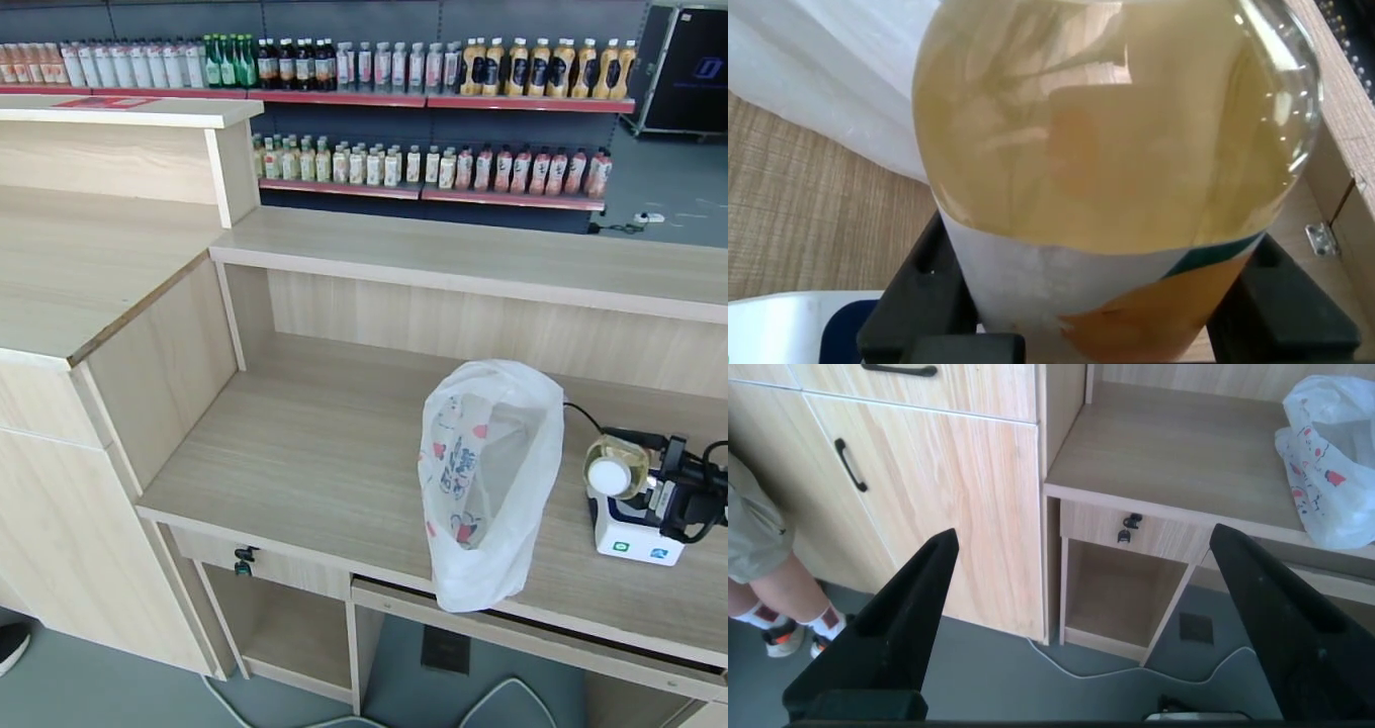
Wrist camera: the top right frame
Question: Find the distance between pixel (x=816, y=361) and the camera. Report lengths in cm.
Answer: 10.3

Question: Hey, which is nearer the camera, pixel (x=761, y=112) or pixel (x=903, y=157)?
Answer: pixel (x=761, y=112)

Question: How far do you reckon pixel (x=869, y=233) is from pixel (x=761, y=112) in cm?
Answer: 7.5

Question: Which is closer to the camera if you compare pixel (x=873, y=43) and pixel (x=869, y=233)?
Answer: pixel (x=873, y=43)

